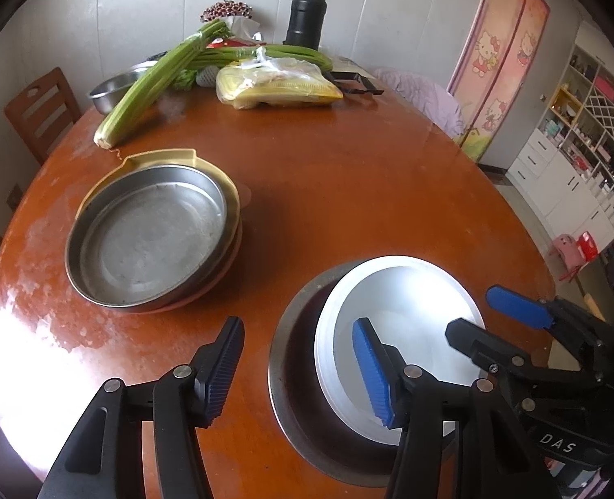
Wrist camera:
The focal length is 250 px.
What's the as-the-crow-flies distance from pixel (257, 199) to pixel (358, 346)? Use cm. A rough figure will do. 18cm
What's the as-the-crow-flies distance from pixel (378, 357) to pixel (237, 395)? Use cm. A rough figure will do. 11cm
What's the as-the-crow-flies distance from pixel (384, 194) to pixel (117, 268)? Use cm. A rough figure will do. 28cm
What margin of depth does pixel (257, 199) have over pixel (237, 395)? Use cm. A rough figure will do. 11cm
